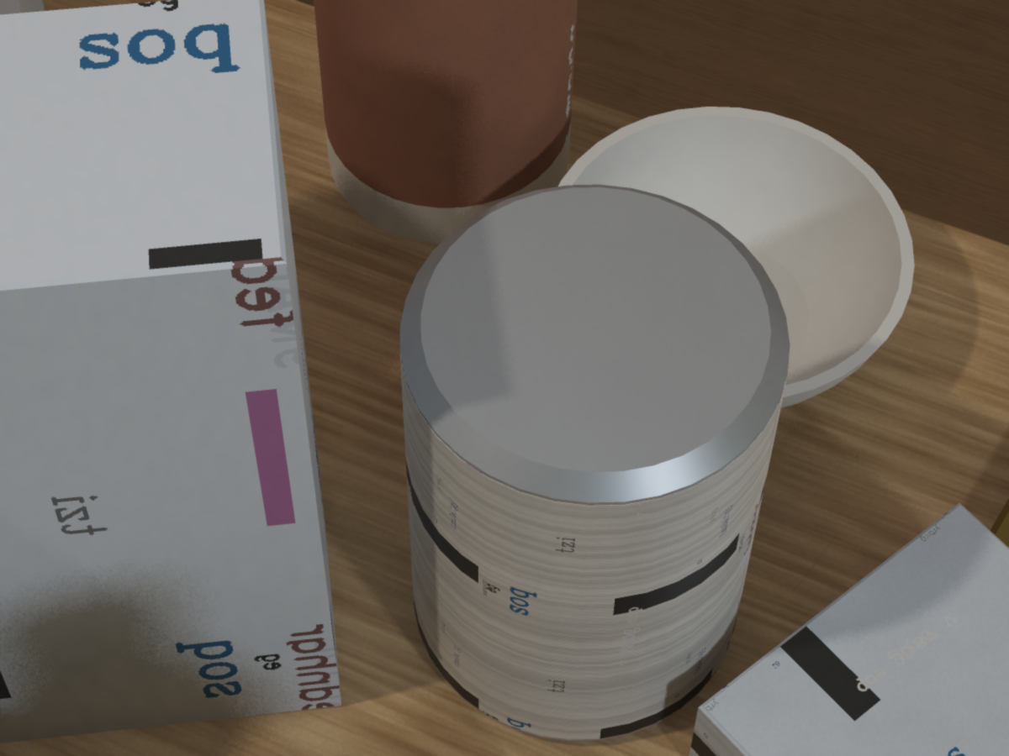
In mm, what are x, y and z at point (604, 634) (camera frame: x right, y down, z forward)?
(20, 51, 430)

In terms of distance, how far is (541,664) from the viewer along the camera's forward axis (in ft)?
1.453

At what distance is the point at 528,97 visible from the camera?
517mm

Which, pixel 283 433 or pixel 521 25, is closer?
pixel 283 433

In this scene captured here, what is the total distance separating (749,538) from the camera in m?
0.440

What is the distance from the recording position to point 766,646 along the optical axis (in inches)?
19.27

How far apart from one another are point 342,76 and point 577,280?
0.132 metres

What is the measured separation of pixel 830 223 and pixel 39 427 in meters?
0.237

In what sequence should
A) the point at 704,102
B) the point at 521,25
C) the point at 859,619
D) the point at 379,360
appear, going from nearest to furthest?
the point at 859,619, the point at 521,25, the point at 379,360, the point at 704,102

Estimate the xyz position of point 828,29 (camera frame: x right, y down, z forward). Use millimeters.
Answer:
(281, -302, 1864)

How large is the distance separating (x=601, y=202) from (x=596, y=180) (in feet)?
0.375

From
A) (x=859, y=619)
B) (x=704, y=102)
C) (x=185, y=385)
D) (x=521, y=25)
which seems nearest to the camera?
(x=185, y=385)

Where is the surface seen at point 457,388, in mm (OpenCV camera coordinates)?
(-9, 2, 396)

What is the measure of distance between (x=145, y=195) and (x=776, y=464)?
0.213 m

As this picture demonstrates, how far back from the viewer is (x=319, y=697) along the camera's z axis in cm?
47.5

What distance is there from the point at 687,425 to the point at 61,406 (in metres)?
0.112

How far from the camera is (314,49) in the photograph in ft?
1.940

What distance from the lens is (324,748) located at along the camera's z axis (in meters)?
0.474

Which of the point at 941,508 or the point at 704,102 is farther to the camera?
the point at 704,102

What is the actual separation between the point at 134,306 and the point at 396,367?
0.611ft

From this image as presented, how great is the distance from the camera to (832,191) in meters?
0.537

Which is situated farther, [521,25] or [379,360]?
[379,360]

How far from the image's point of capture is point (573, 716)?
46.1cm
